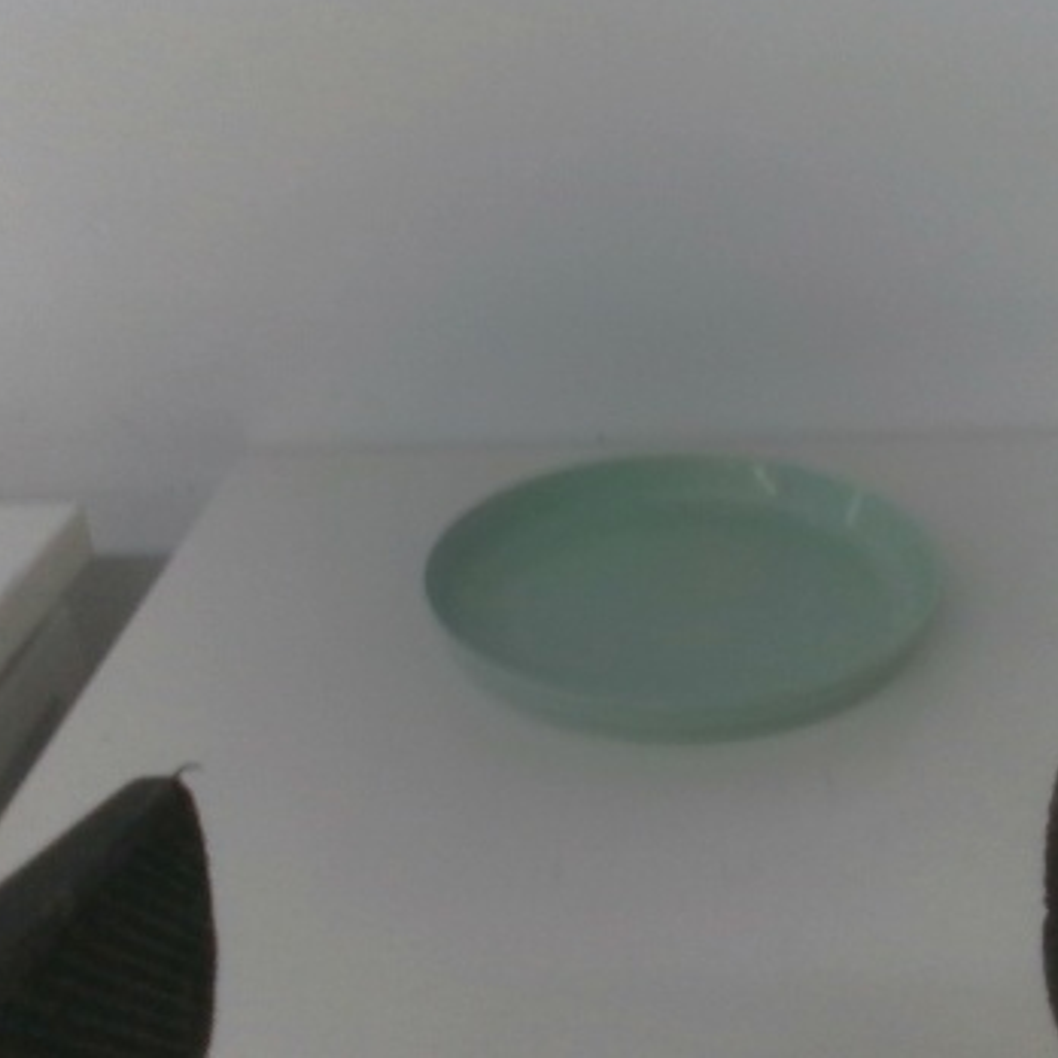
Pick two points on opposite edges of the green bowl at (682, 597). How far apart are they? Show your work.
True span: about 18.2 cm
Opposite edges: (427, 597), (937, 597)
Span in pixels = 937 - 427 = 510 px
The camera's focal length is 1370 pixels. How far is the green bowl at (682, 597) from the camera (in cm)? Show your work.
Depth = focal length * true span / span in pixels = 1370 * 18.2 / 510 = 48.9 cm
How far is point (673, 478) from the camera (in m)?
0.58
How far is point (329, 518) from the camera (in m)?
0.59
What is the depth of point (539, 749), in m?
0.43
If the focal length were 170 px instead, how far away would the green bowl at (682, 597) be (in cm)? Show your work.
Depth = focal length * true span / span in pixels = 170 * 18.2 / 510 = 6.1 cm
